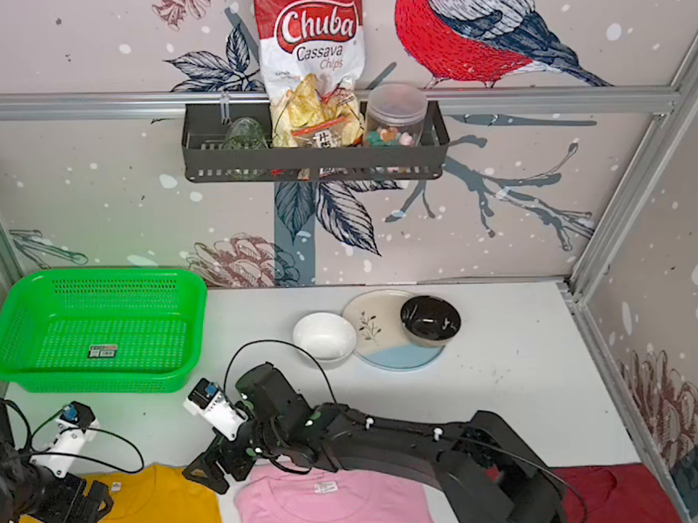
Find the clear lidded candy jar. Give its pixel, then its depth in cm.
(396, 111), 83.2 cm
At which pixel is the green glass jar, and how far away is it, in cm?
(241, 131), 91.5 cm
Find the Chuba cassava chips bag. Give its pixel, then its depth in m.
(311, 24), 0.802 m
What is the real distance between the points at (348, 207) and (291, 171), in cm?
30.3
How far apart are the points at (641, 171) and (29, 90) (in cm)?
105.6
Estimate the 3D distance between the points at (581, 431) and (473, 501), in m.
0.595
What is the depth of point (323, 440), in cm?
69.8
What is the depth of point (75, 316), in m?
1.183
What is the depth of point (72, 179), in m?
1.084
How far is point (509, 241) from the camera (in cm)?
123.4
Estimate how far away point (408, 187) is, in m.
1.136
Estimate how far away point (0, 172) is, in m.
1.067
